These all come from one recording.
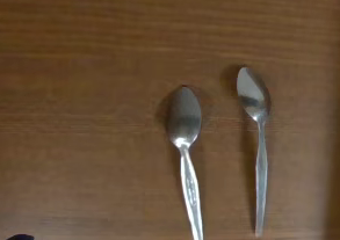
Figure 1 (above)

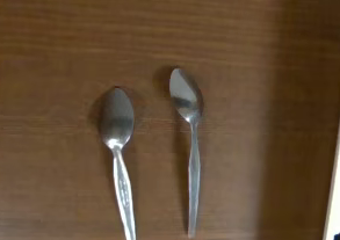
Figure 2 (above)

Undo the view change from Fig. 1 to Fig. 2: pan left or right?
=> left
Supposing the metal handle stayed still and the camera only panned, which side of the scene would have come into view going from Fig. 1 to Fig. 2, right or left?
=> right
